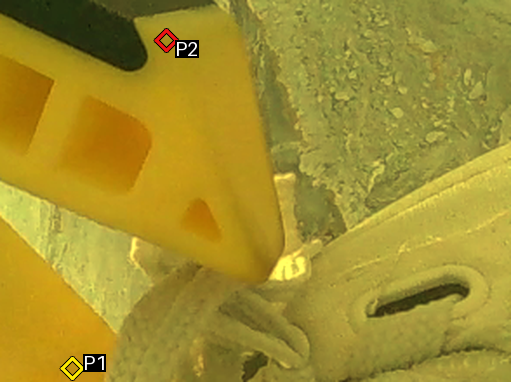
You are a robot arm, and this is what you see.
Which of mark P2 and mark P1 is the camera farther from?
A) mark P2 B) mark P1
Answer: B
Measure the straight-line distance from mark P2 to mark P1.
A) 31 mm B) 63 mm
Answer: B
